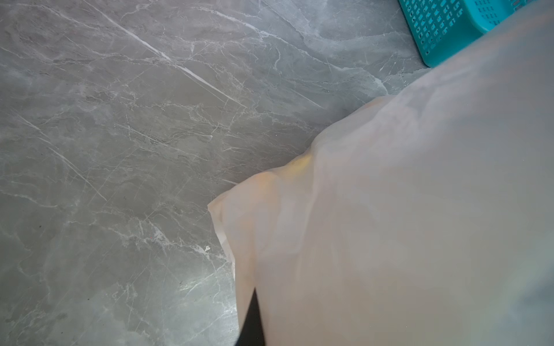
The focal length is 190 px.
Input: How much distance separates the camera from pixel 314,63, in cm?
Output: 33.4 cm
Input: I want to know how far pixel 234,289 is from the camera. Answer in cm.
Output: 26.1 cm
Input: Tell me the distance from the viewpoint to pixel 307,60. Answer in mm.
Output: 335 mm
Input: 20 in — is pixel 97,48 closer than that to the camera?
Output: yes
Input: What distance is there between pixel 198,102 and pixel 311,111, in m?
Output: 0.182 m
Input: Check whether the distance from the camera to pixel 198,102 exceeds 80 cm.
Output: no
